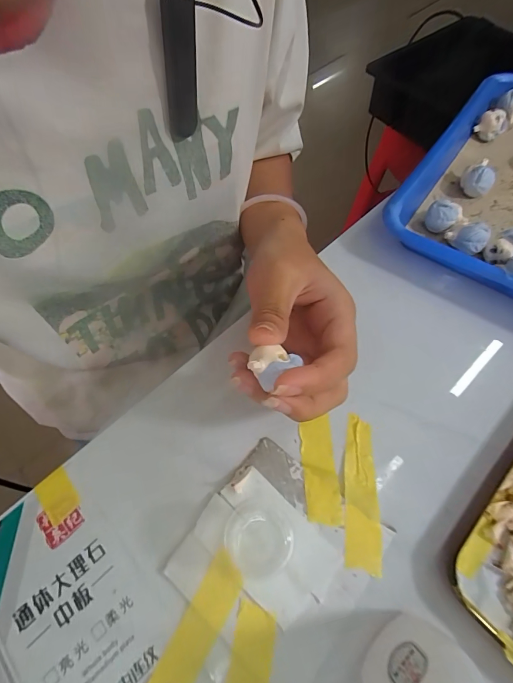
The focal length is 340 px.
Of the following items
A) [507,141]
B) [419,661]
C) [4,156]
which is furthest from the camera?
[507,141]

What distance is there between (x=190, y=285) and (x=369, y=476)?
8.87 inches

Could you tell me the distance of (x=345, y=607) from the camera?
17.6 cm

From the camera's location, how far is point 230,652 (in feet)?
0.553

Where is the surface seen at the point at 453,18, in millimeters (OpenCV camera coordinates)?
(457, -749, 798)

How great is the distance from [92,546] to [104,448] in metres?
0.054

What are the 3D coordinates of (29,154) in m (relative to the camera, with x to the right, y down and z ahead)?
(-0.115, -0.095, 0.174)

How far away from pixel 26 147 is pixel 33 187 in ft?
0.068

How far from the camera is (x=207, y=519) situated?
19.5cm

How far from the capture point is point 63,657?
172 millimetres

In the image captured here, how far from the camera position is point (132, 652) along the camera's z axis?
0.172 metres

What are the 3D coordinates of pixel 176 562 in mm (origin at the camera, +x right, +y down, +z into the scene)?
(-43, 119, 186)

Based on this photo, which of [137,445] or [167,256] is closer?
[137,445]

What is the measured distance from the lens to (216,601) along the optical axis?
17.7 centimetres

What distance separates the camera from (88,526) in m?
0.198

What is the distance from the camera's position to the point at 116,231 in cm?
23.1

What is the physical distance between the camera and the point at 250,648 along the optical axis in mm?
169

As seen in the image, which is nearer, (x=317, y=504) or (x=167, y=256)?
(x=317, y=504)

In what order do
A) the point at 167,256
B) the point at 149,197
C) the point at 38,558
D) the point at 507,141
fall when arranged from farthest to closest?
the point at 507,141 > the point at 167,256 > the point at 149,197 > the point at 38,558

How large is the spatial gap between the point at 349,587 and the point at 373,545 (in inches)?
0.95

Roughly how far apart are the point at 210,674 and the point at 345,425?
14.2 cm

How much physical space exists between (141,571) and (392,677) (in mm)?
127

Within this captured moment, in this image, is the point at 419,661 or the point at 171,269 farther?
the point at 171,269
